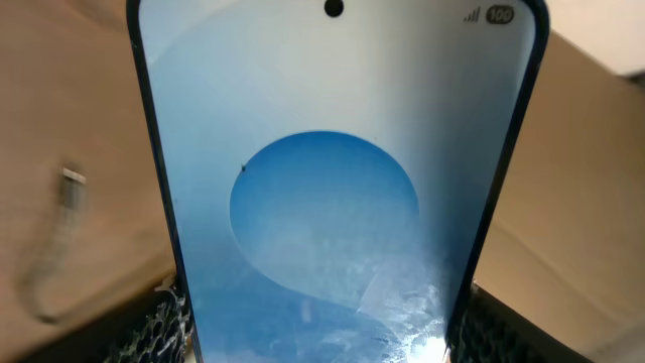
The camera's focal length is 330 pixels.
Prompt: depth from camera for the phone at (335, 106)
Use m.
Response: 0.067

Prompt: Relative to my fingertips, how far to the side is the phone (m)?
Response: right: 0.003

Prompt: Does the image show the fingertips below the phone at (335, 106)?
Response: yes

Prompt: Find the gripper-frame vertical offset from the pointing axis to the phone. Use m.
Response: up: 0.057

